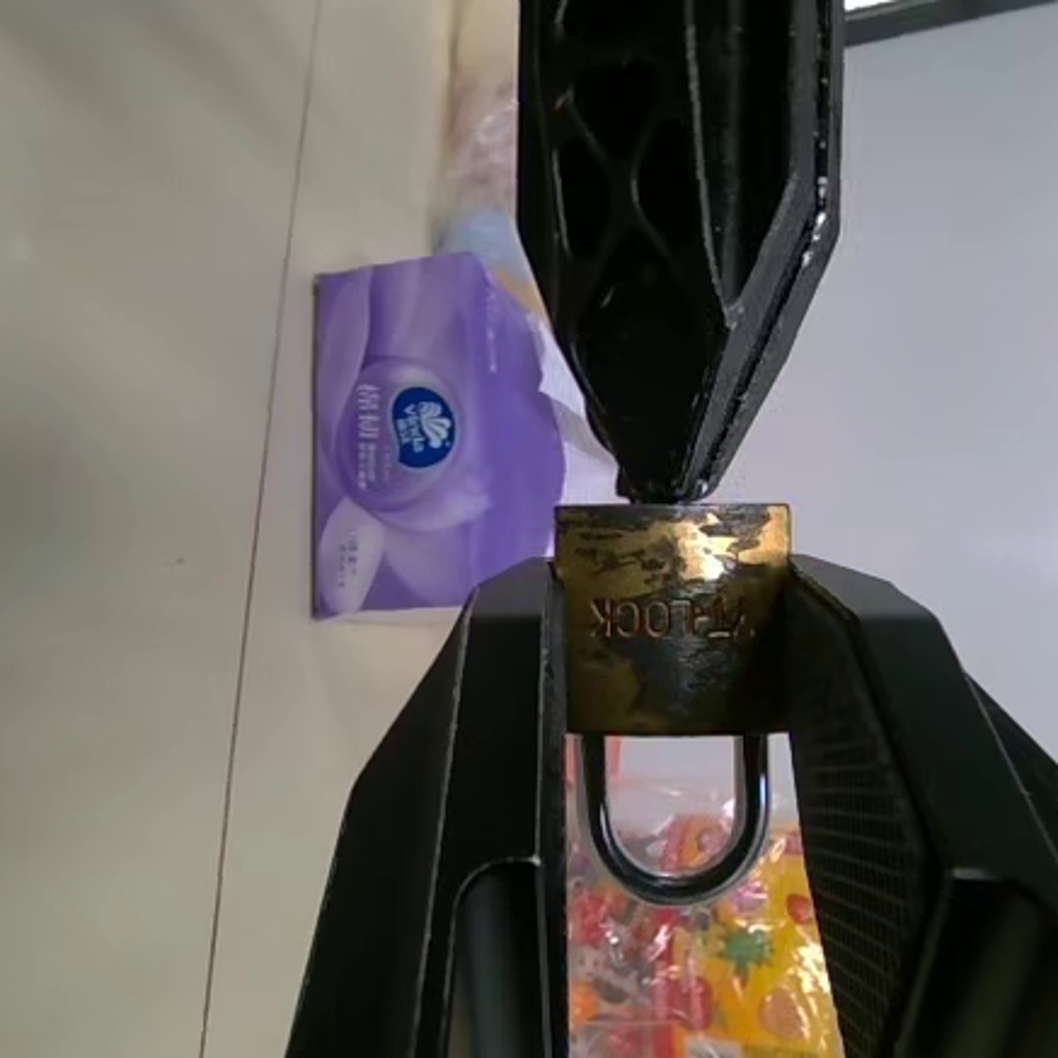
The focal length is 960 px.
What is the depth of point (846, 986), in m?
0.076
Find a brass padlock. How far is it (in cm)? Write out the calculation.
Position in the image: (671, 587)
Endpoints: (674, 507), (674, 734)
Apparent size = 734 - 507 = 227 px
Physical size: about 2.3 cm
Depth = focal length * physical size / apparent size = 960 * 2.3 / 227 = 9.7 cm
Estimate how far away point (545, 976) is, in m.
0.063
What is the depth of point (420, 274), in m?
0.336
